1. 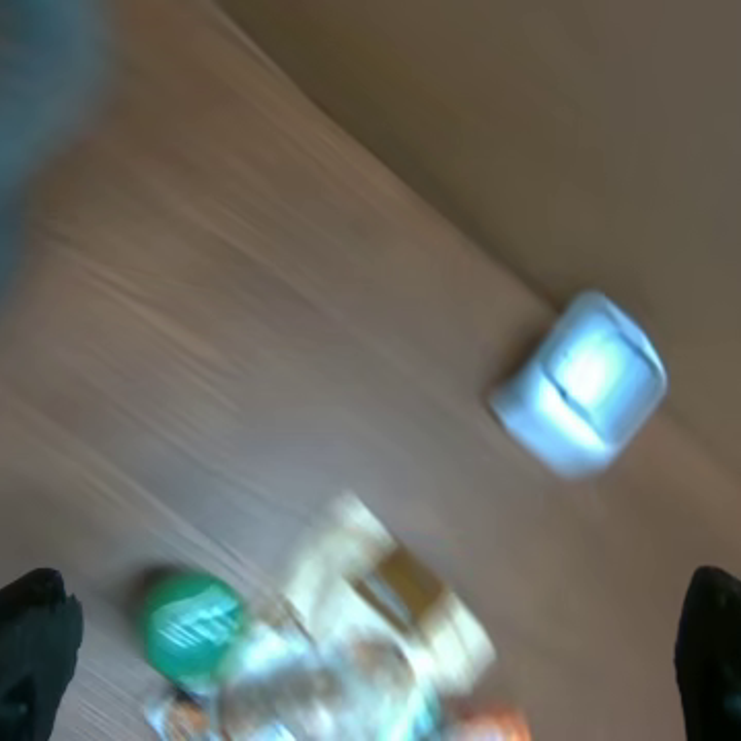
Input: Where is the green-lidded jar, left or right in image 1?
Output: left
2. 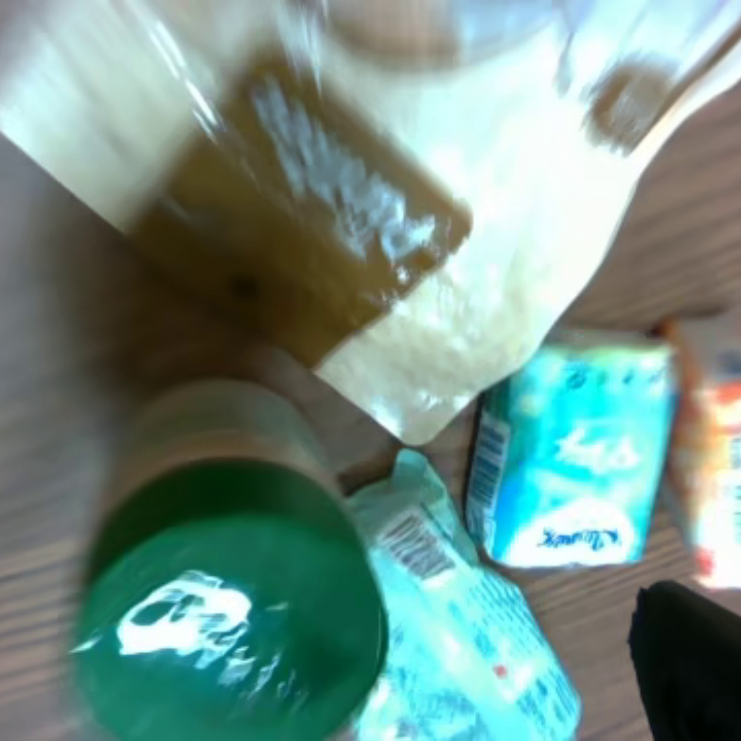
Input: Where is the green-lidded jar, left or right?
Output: left
